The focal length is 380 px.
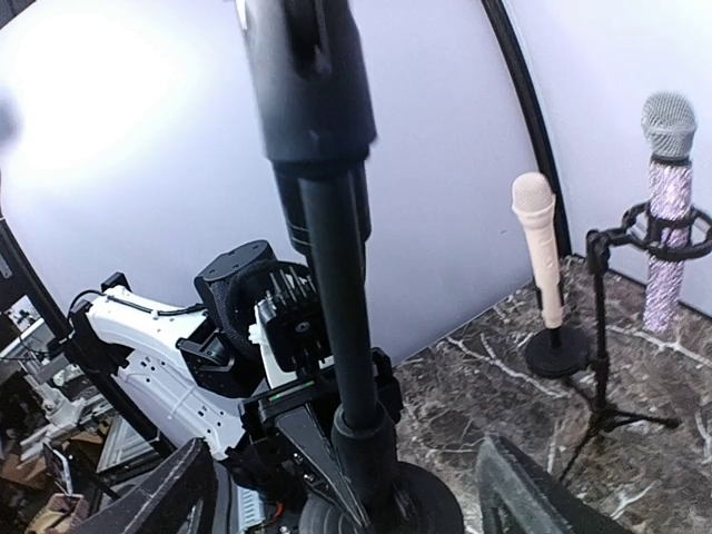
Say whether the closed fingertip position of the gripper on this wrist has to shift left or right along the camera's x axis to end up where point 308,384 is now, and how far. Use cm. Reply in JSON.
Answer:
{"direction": "left", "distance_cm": 2.2}

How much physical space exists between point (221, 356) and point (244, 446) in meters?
0.255

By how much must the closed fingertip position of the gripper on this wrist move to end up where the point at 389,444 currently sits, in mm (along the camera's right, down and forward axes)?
(16, 14, 37)

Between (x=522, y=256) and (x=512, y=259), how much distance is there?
0.031 meters

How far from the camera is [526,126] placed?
704mm

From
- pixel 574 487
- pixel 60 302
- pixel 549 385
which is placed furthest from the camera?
pixel 60 302

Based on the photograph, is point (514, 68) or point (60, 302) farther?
point (514, 68)

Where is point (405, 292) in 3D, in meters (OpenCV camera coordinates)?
(0.118, 0.048, 0.745)

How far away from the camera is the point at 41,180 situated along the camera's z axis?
500mm

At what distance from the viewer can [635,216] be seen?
28.8 cm

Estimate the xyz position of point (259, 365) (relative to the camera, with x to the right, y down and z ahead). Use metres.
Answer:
(-0.075, 0.085, 0.319)

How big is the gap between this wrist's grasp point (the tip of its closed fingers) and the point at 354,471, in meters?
0.051

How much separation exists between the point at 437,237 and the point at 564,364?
33.8 centimetres

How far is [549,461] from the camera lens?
0.414 metres

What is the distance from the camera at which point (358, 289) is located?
0.093 meters

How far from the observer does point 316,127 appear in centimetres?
6.6

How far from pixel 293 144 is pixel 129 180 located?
606 millimetres

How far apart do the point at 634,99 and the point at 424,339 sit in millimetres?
618

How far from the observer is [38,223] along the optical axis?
0.520m

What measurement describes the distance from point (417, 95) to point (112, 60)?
20.88 inches

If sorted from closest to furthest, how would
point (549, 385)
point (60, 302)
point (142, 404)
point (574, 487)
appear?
point (574, 487) → point (549, 385) → point (60, 302) → point (142, 404)

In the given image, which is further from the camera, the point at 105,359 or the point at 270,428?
the point at 105,359

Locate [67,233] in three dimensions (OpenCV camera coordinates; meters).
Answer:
(-0.486, -0.061, 0.542)

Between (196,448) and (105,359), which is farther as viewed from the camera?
(105,359)

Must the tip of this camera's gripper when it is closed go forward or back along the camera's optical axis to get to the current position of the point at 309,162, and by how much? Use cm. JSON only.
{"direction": "back", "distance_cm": 2.4}

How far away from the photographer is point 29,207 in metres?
0.506

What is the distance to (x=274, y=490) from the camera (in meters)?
0.506
